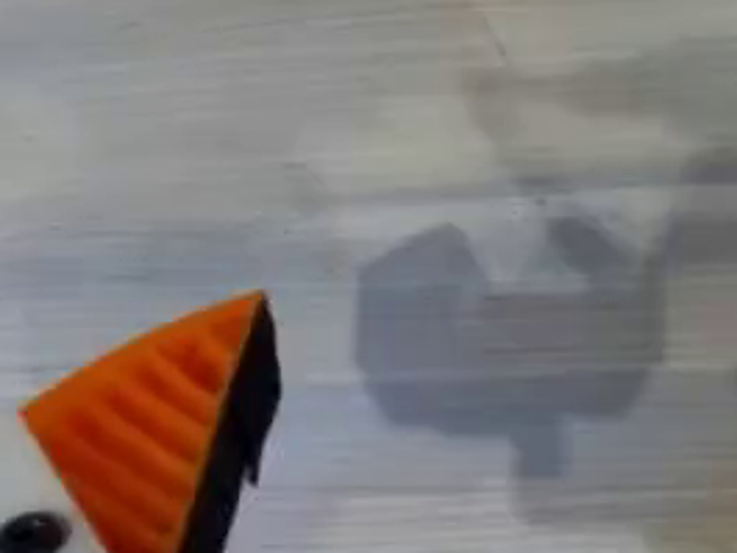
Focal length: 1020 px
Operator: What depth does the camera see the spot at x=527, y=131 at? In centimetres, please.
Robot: 30.6 centimetres
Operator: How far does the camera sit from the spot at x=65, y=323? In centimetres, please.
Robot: 34.8 centimetres
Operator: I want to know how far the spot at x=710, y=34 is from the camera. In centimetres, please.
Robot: 29.0 centimetres
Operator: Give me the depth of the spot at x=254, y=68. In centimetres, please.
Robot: 32.1 centimetres
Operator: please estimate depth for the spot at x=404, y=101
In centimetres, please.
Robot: 31.3 centimetres
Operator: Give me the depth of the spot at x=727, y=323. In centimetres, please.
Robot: 30.1 centimetres
